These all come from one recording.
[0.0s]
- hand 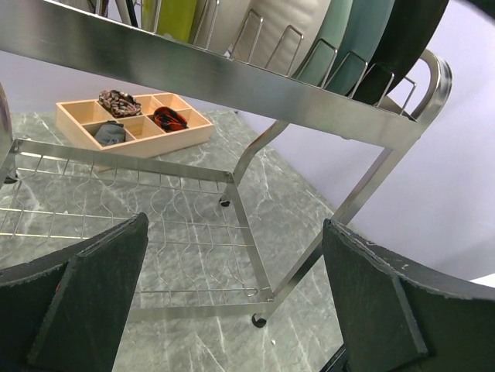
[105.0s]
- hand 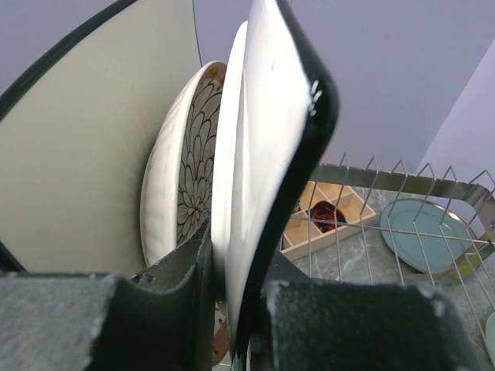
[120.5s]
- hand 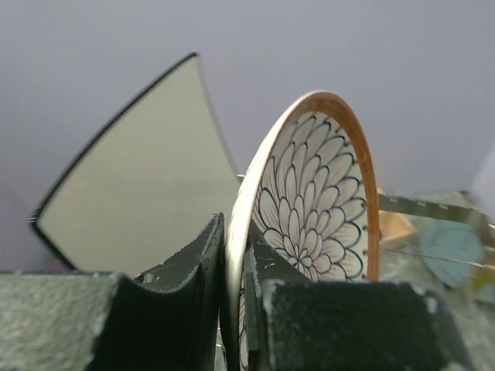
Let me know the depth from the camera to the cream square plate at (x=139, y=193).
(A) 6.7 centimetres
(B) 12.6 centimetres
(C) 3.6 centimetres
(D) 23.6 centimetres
D
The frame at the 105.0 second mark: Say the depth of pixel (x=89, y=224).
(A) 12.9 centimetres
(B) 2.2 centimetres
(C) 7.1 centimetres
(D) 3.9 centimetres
A
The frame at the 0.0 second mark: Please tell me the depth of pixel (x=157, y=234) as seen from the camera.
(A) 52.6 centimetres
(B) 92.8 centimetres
A
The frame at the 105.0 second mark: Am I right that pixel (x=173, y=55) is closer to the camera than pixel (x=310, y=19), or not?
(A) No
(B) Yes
B
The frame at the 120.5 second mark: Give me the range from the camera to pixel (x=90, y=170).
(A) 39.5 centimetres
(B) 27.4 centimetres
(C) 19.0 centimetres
C
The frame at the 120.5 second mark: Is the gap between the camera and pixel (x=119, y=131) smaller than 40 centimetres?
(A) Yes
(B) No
A
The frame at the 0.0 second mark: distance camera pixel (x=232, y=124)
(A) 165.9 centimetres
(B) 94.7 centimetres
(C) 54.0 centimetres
B
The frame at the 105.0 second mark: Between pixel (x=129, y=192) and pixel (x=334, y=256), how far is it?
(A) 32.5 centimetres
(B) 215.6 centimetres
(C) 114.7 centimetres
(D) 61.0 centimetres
D
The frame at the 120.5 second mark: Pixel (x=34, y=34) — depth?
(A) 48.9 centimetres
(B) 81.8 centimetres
A
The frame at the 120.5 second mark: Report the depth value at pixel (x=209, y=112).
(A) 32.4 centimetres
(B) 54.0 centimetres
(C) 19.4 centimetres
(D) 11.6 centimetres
A
